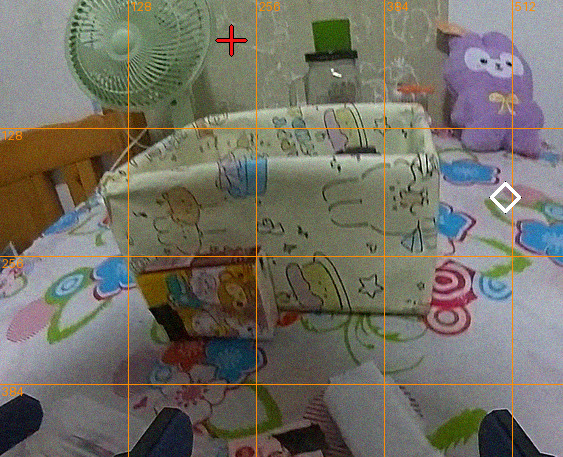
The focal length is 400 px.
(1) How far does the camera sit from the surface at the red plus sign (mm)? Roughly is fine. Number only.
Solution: 641
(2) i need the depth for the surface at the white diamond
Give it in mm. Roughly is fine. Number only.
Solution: 348
